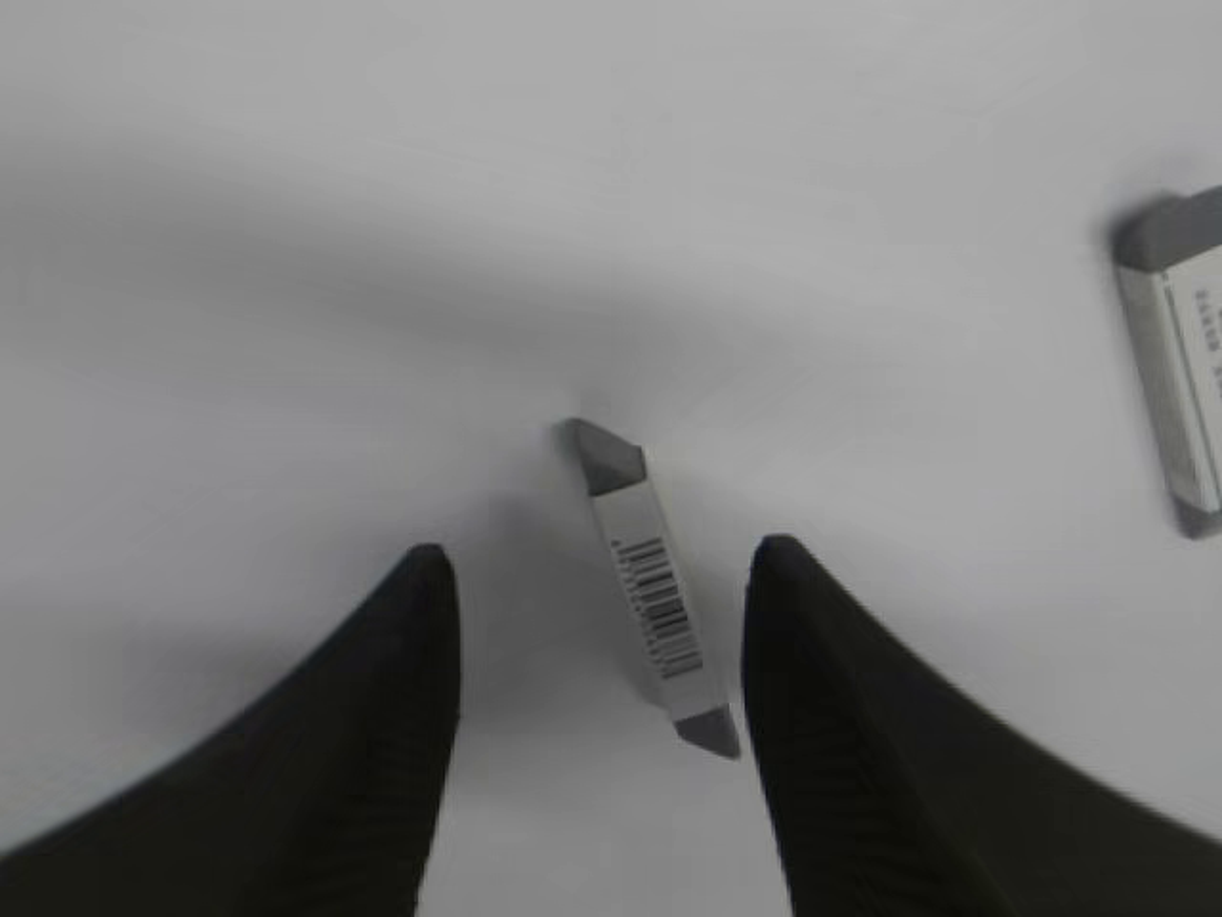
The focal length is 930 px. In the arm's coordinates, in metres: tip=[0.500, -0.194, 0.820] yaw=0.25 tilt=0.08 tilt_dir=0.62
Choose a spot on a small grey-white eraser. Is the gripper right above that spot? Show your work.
Small grey-white eraser: at (646, 585)
Spot straight below the gripper: (589, 518)
Error right in the picture ≈ 0.008 m
Error up in the picture ≈ -0.012 m
Picture right, in the arm's axes = (cos(yaw), sin(yaw)) = (cos(0.25), sin(0.25)) = (0.969, 0.247)
Picture up, in the arm's axes = (-sin(yaw), cos(yaw)) = (-0.247, 0.969)
Move = error right × picture right + error up × picture up = 0.008 × (0.969, 0.247) + (-0.012) × (-0.247, 0.969) = (0.011, -0.010) m
Goal = tip + move = (0.500, -0.194) + (0.011, -0.010) = (0.511, -0.204) m
Distance to move = √(0.011² + (-0.010)²) = 0.015 m
Lined up (within 0.02 m)? 0.015 < 0.02, so yes
